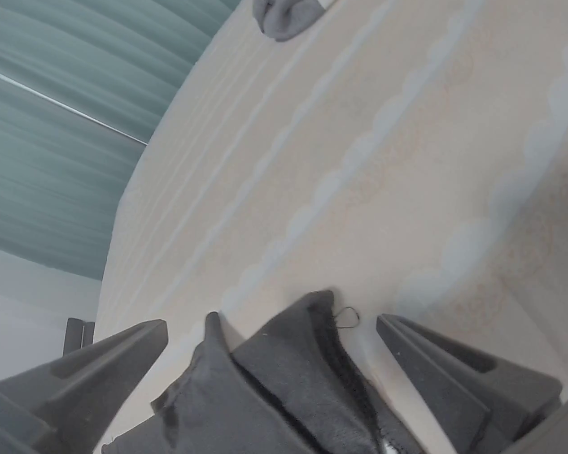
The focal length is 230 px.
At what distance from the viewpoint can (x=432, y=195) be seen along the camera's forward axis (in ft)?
0.32

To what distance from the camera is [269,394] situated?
114 mm

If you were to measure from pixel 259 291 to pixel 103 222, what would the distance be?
2.05 metres

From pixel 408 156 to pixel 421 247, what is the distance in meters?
0.05

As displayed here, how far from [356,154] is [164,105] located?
1458mm

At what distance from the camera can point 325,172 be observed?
0.472ft

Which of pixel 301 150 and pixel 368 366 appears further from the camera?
pixel 301 150

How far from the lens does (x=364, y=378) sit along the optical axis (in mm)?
93

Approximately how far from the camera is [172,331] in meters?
0.23

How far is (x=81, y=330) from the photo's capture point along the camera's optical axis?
1.56m

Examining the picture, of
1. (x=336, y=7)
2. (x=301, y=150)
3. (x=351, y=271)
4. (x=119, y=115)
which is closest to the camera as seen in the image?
(x=351, y=271)

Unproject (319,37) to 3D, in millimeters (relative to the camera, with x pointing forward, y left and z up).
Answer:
(193, -40, 193)

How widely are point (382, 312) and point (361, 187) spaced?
65 millimetres

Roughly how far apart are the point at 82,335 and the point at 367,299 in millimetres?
2499

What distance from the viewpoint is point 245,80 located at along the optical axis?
0.30 meters

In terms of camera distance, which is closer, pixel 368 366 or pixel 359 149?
pixel 368 366

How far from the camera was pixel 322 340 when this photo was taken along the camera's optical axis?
0.342ft

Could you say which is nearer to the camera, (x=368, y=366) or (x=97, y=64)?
(x=368, y=366)

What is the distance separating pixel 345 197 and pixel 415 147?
0.05 metres

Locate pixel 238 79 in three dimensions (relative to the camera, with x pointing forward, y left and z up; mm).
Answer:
(321, 71, 233)

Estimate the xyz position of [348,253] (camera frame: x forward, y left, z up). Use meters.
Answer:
(0.119, -0.033, -0.014)

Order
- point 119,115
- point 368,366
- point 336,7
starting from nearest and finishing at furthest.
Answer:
point 368,366
point 336,7
point 119,115

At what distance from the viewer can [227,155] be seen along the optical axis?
0.26m
